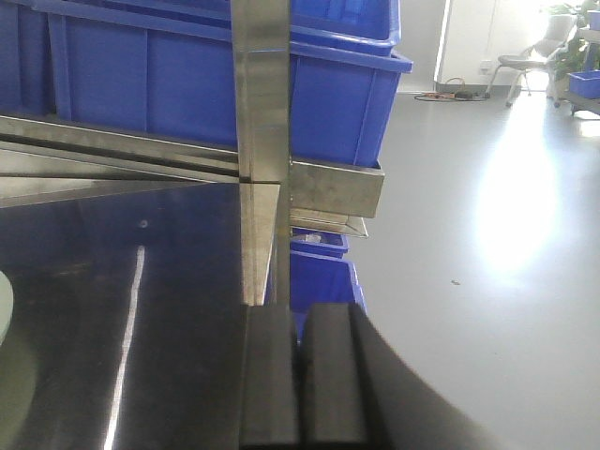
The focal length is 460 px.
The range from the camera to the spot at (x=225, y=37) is 0.577 meters.
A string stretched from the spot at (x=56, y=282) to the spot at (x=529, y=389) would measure 1.327 meters.
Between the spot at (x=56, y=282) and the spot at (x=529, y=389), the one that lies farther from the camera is the spot at (x=529, y=389).
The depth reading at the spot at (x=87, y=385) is 0.284 meters.
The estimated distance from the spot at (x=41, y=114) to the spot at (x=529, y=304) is 1.611 meters.
